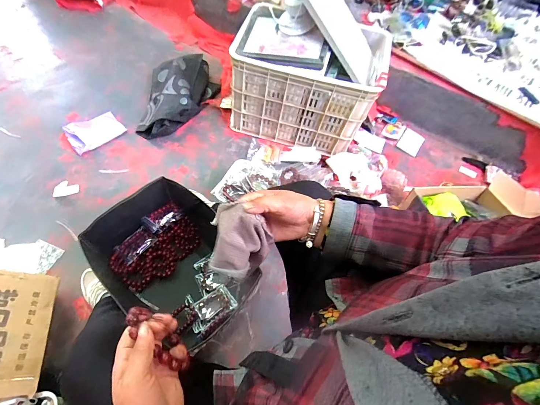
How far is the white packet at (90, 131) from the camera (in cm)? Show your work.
Endpoints: (69, 142), (116, 119)
Real size: about 21.0 cm
Size in the image = sqrt((116 - 69)^2 + (142 - 119)^2) = 52 px
Focal length: about 270 px
Depth = focal length * real size / size in the image = 270 * 21.0 / 52 = 109.0 cm
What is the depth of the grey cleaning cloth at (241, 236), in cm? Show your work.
Endpoints: (238, 201), (238, 279)
Real size: about 10.4 cm
Size in the image = 279 - 201 = 78 px
Depth = focal length * real size / size in the image = 270 * 10.4 / 78 = 36.0 cm
